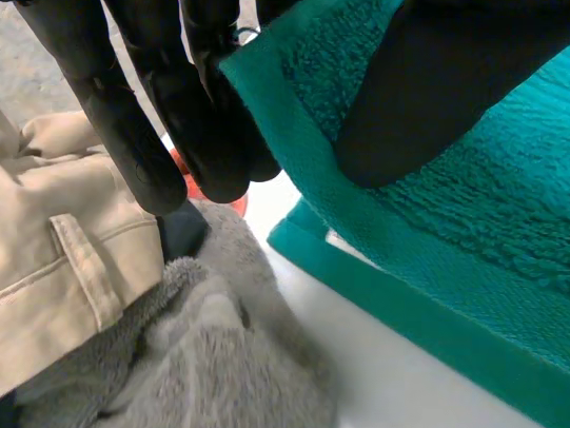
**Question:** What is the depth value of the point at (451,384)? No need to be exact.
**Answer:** The depth is 16 cm.

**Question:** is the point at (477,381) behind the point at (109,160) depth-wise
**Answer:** no

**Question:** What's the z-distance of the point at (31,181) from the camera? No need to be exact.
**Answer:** The camera is 18 cm from the point at (31,181).

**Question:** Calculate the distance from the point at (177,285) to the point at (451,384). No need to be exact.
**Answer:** roughly 15 cm

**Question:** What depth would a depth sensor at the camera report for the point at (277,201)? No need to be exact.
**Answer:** Approximately 30 cm.

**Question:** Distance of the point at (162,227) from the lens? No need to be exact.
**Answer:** Approximately 27 cm.

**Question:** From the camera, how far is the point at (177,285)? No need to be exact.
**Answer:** The camera is 23 cm from the point at (177,285).

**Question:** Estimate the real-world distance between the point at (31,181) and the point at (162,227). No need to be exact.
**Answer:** approx 10 cm

